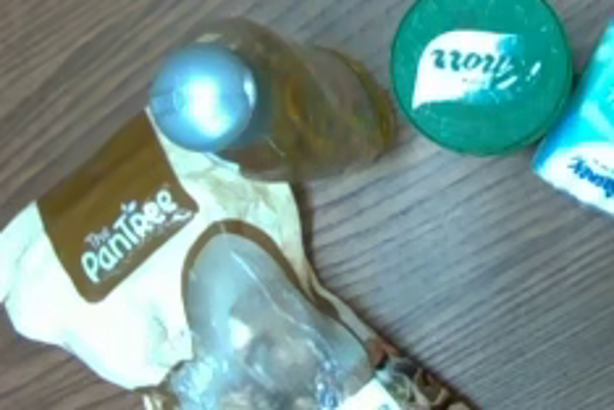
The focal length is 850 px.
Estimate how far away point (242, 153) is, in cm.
25.7
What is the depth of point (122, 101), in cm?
42.0
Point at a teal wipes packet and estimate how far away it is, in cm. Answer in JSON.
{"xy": [604, 156], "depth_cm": 35.2}
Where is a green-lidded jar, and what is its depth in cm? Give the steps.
Location: (484, 61)
Edges: (392, 64), (570, 64)
Size in pixels = 570 − 392 = 178 px
Physical size ≈ 6.3 cm
Depth = focal length × physical size ÷ size in pixels = 850 × 6.3 ÷ 178 = 30.1 cm
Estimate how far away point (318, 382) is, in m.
0.37
